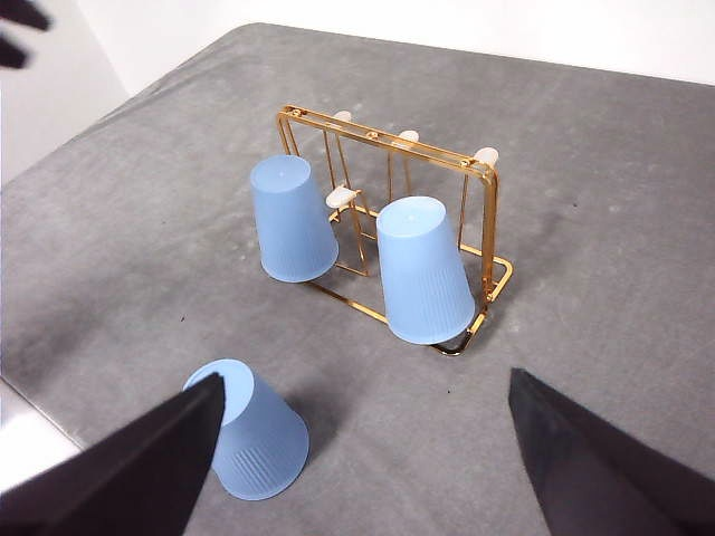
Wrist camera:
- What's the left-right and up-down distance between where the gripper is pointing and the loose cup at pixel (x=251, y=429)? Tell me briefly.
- Roughly 8.3 cm to the left and 17.0 cm down.
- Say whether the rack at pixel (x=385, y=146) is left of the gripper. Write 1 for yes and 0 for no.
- 0
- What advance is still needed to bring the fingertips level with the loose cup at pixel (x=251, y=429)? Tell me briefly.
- Looks like 19.4 cm.
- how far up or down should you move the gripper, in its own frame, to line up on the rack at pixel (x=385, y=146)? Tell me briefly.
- Just 1.3 cm up.
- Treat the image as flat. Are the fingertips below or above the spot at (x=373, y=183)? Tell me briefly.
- In the image, the fingertips are below the spot at (x=373, y=183).
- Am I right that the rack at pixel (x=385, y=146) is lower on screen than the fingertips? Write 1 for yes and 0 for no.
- 0.
